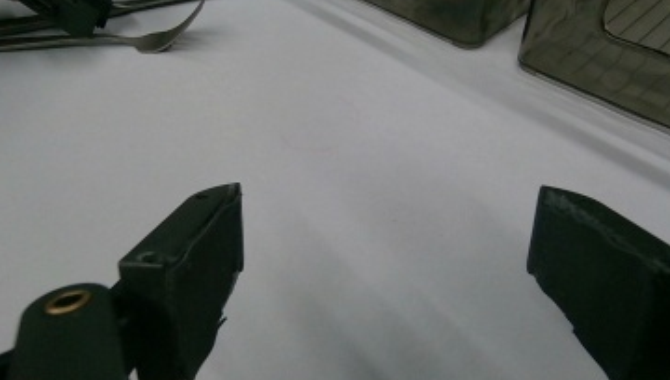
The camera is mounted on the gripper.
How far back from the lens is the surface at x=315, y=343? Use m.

0.130

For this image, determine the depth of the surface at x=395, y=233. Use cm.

15.1

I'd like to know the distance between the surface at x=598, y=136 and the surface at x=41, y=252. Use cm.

23.6

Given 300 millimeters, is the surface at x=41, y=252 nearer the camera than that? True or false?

true

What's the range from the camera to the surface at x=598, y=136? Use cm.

16.7

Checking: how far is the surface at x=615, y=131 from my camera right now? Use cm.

16.8

